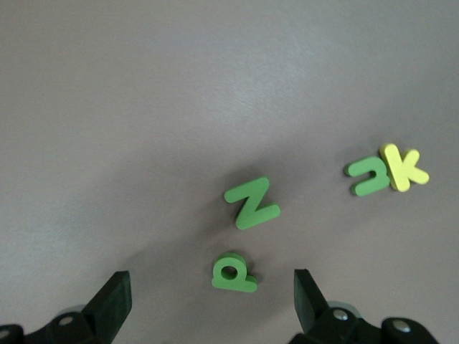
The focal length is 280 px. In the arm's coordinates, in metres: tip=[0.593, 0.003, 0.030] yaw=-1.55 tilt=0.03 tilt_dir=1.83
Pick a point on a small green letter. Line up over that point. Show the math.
Small green letter: at (238, 281)
Going straight down, the gripper lands at: (217, 250)
Error right in the picture: about 0.016 m
Error up in the picture: about -0.020 m
Picture right, in the arm's axes = (cos(yaw), sin(yaw)) = (cos(-1.55), sin(-1.55)) = (0.021, -1.000)
Picture up, in the arm's axes = (-sin(yaw), cos(yaw)) = (1.000, 0.021)
Move = error right * picture right + error up * picture up = 0.016 * (0.021, -1.000) + (-0.020) * (1.000, 0.021) = (-0.020, -0.016) m
Target = tip + move = (0.593, 0.003) + (-0.020, -0.016) = (0.573, -0.013) m
Length of the move = sqrt((-0.020)^2 + (-0.016)^2) = 0.026 m
Lined up before the move (within 0.02 m)? 0.026 >= 0.02, so no
